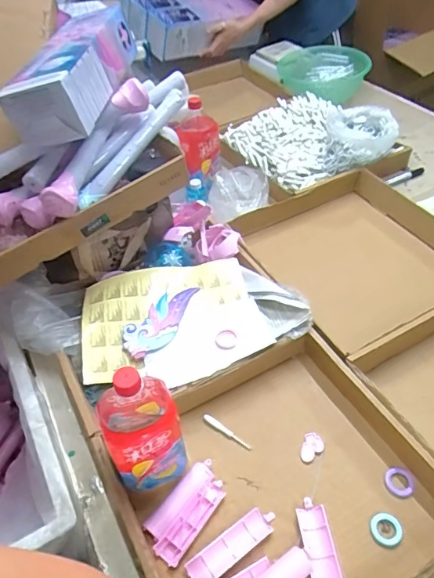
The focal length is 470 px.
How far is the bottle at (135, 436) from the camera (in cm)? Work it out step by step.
Opposite edges: (121, 367), (159, 487)
Actual size across the view ≈ 15.9 cm
Size in the image = √((159 − 121)² + (487 − 367)²) = 126 px
Depth = focal length × actual size / size in the image = 470 × 15.9 / 126 = 59.3 cm
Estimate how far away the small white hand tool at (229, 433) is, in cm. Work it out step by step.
Opposite edges: (203, 416), (251, 450)
Actual size across the view ≈ 8.7 cm
Size in the image = √((251 − 203)² + (450 − 416)²) = 59 px
Depth = focal length × actual size / size in the image = 470 × 8.7 / 59 = 69.3 cm
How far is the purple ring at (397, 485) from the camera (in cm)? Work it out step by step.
Opposite edges: (399, 467), (399, 498)
Actual size across the view ≈ 4.2 cm
Size in the image = 498 − 467 = 31 px
Depth = focal length × actual size / size in the image = 470 × 4.2 / 31 = 63.7 cm
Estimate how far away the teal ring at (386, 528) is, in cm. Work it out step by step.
Opposite edges: (386, 512), (386, 548)
Actual size across the view ≈ 4.5 cm
Size in the image = 548 − 512 = 36 px
Depth = focal length × actual size / size in the image = 470 × 4.5 / 36 = 58.8 cm
